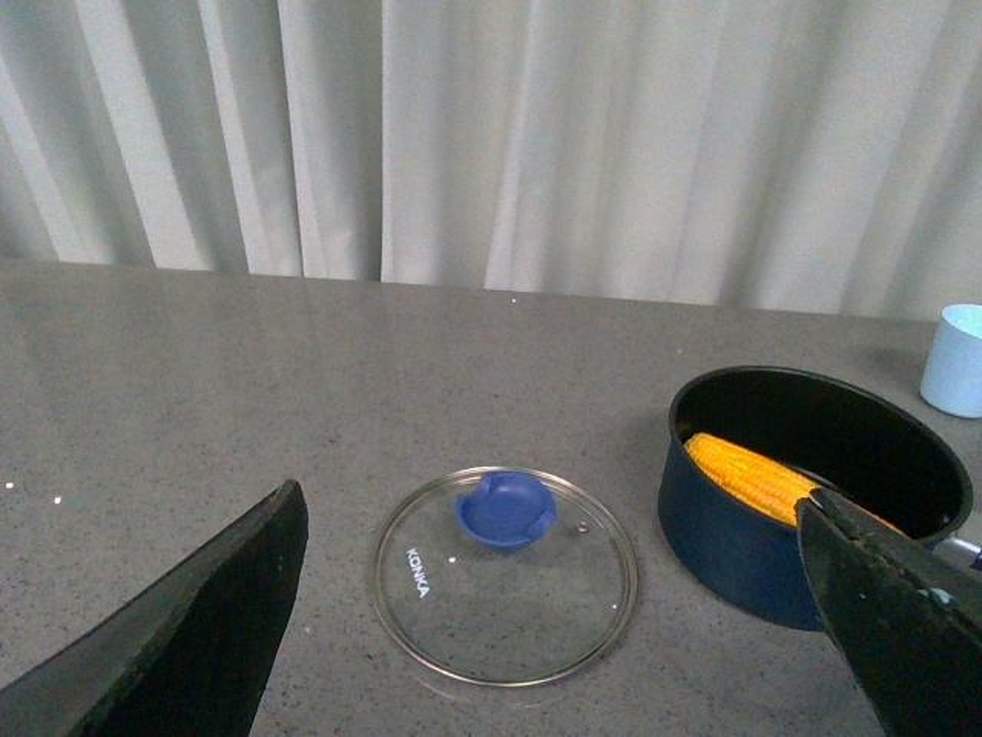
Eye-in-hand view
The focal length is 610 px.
Sideways distance, fingertips to the corn at (764, 484)?
1: right by 15.8 cm
2: left by 15.8 cm

1

What advance is still needed to bring the fingertips level with the corn at (764, 484)?
1: 12.0 cm
2: 20.9 cm

2

